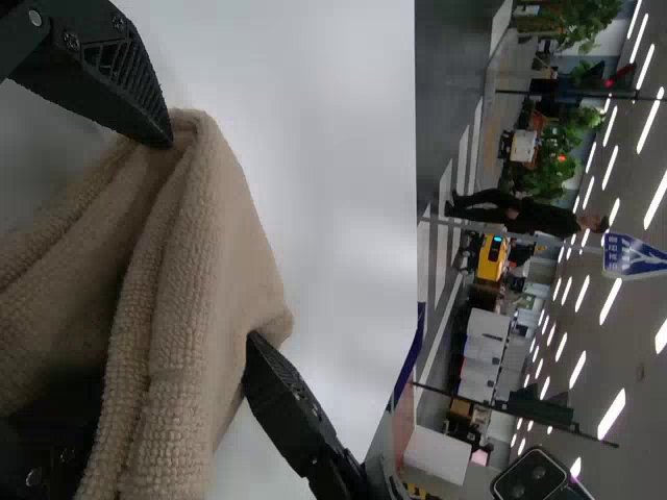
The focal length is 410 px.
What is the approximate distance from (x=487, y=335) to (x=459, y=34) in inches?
237.95

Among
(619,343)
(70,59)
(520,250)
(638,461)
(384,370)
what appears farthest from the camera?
(520,250)

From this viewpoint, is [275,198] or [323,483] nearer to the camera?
[323,483]

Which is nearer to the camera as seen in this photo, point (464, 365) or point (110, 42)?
point (110, 42)

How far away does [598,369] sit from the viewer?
20.147 feet

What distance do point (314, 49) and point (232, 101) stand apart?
0.326 feet

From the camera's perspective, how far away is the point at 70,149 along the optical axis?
0.166 meters

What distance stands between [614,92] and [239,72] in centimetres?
780.6

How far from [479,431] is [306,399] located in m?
9.758

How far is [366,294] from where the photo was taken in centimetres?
51.7

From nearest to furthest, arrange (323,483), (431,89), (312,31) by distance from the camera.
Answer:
(323,483) → (312,31) → (431,89)

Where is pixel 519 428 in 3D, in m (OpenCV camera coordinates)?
(3.872, 3.794, 8.417)

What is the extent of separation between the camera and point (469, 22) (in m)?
4.314

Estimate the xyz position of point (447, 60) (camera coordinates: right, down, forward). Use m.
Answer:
(1.090, -1.759, 3.863)

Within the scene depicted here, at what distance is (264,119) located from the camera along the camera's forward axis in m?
0.269

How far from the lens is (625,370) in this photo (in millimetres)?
5371

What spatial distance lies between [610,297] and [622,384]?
1.554 m

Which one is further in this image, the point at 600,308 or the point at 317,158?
the point at 600,308

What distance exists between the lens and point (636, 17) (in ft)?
25.504

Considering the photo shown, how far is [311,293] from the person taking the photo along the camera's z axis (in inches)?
15.10

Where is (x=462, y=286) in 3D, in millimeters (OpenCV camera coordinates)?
(2531, 803, 8003)

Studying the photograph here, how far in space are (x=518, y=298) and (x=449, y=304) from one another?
2795 mm

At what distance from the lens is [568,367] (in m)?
7.376
